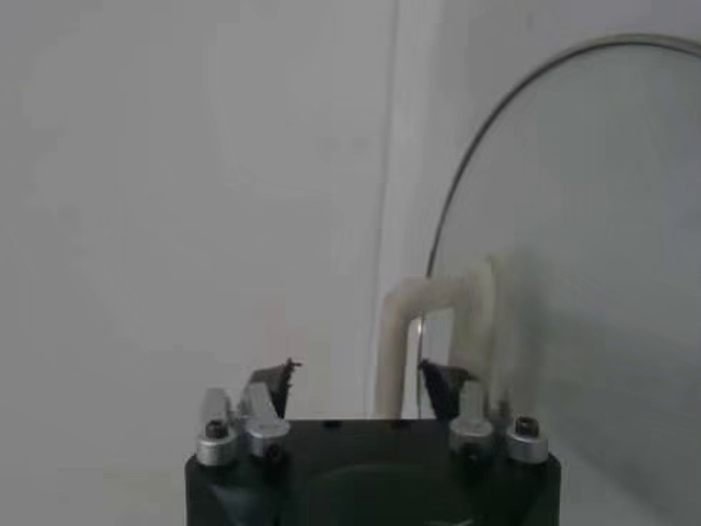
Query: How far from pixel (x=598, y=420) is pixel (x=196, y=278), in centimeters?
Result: Best guess: 44.3 cm.
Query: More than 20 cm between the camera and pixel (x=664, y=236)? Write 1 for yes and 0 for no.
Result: 0
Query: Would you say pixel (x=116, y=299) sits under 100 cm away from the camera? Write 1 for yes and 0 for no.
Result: 1
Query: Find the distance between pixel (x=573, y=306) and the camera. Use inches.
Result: I'd say 7.2 in.
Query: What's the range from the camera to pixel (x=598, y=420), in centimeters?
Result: About 16.6 cm from the camera.
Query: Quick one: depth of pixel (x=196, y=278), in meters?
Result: 0.522 m.
